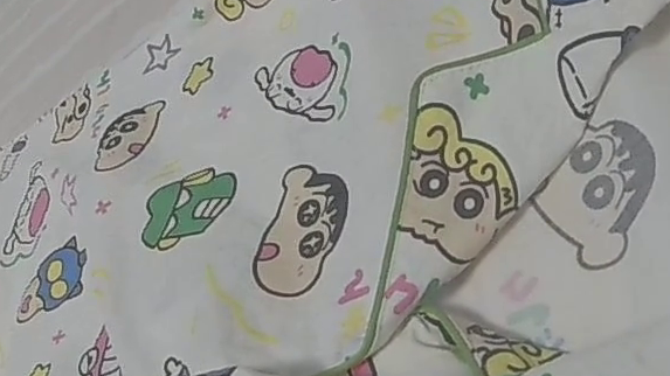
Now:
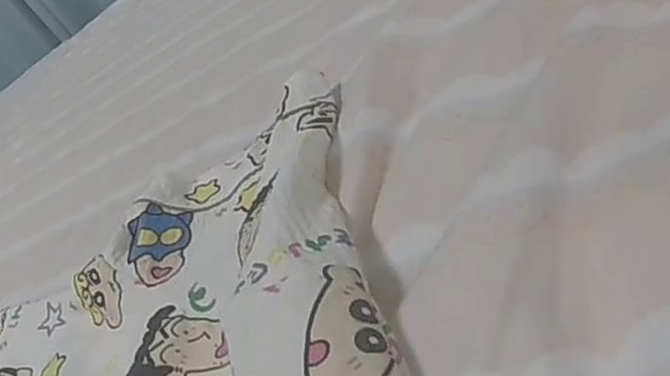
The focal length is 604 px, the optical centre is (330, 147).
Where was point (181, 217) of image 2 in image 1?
out of view
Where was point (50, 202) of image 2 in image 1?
[63, 21]
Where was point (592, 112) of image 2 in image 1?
out of view
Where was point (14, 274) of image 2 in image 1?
[60, 81]
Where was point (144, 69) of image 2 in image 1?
out of view
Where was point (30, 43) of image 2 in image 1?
out of view
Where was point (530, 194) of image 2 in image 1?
out of view
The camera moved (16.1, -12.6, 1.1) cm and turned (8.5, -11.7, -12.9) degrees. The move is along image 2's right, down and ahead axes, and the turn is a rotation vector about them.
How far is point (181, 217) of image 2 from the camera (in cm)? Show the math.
In image 1: out of view, so can't triangulate
Estimated depth ~ 34.2 cm
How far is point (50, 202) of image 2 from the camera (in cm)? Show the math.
In image 1: (63, 21)
Lens distortion: too large to triangulate
Estimated depth ~ 55.0 cm
